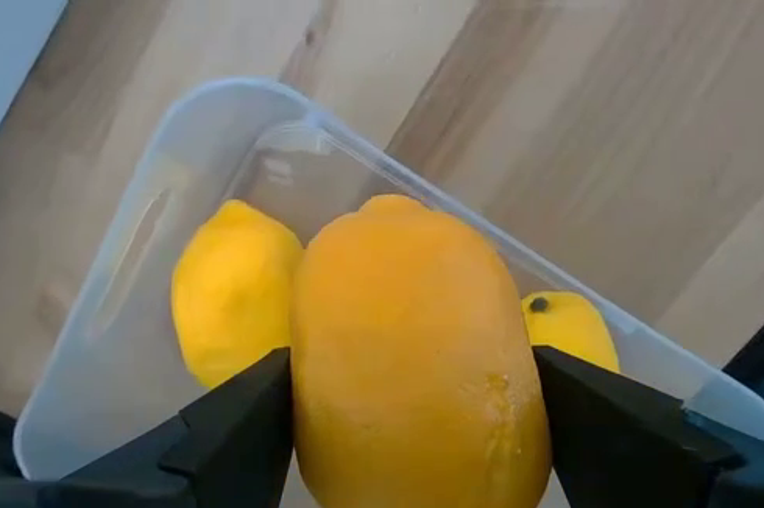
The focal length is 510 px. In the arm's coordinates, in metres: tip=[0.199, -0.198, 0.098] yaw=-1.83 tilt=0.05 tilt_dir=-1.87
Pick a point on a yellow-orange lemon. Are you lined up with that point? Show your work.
Yellow-orange lemon: at (423, 374)
Going straight down, the gripper lands at: (409, 373)
Error right in the image ≈ -0.002 m
Error up in the image ≈ 0.014 m
Image right, in the arm's axes = (cos(yaw), sin(yaw)) = (cos(-1.83), sin(-1.83)) = (-0.256, -0.967)
Image up, in the arm's axes = (-sin(yaw), cos(yaw)) = (0.967, -0.256)
Move = error right * image right + error up * image up = -0.002 * (-0.256, -0.967) + 0.014 * (0.967, -0.256) = (0.014, -0.002) m
Target = tip + move = (0.199, -0.198) + (0.014, -0.002) = (0.213, -0.200) m
Length of the move = sqrt(0.014^2 + (-0.002)^2) = 0.014 m
Lined up (within 0.02 m)? 0.014 < 0.02, so yes
